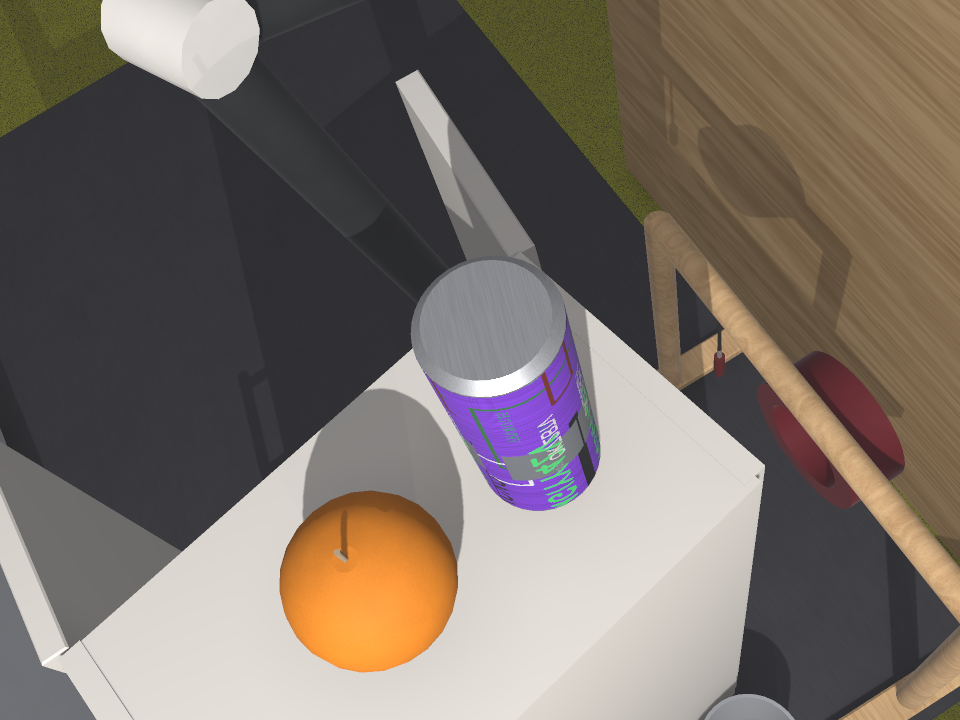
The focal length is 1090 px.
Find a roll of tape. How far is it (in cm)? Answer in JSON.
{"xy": [851, 416], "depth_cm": 78.8}
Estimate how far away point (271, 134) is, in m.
0.65
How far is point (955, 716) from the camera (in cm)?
180.1
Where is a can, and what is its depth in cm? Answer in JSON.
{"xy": [509, 378], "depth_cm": 35.2}
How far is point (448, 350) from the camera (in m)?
0.36
